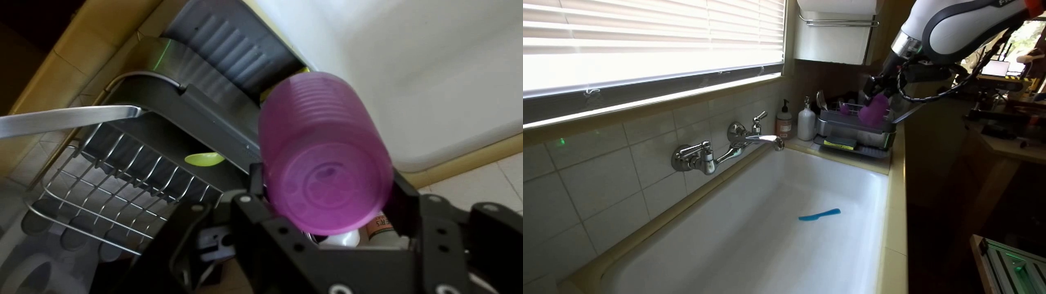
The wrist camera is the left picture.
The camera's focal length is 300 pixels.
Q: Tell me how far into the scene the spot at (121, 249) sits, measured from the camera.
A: 53 centimeters
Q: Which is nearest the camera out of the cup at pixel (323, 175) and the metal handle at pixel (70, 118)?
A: The cup
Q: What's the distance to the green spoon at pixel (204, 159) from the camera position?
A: 29 centimeters
